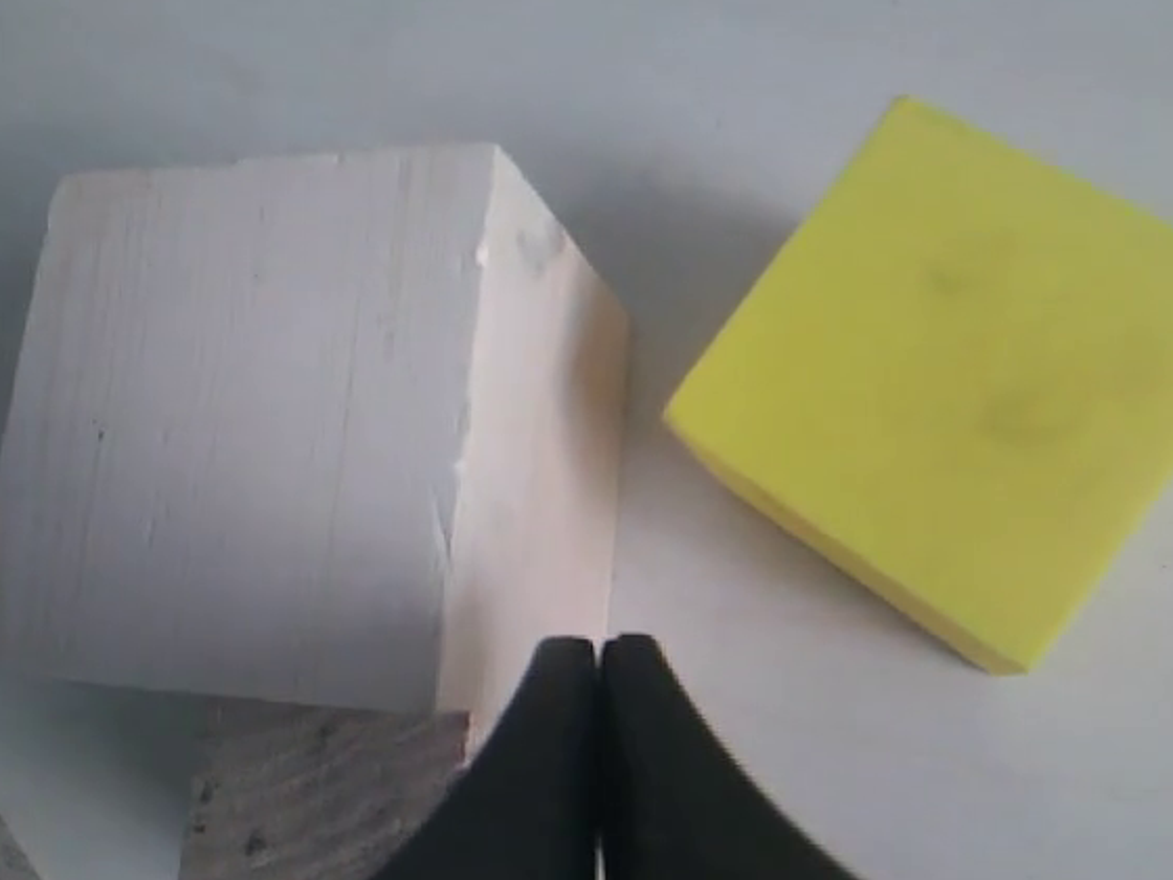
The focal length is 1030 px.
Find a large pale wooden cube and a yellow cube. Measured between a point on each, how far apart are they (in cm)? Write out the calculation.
Large pale wooden cube: pixel (306, 472), depth: about 14.4 cm
Yellow cube: pixel (972, 367), depth: about 14.3 cm
Offset in the image plane: about 9.3 cm
Depth offset = 14.4 - 14.3 = 0.1 cm
Total distance = sqrt(offset in the image plane^2 + depth offset^2) = sqrt(9.3^2 + 0.1^2) = 9.3 cm
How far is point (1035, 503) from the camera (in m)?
0.137
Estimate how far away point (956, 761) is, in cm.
18.6
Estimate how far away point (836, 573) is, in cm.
19.9
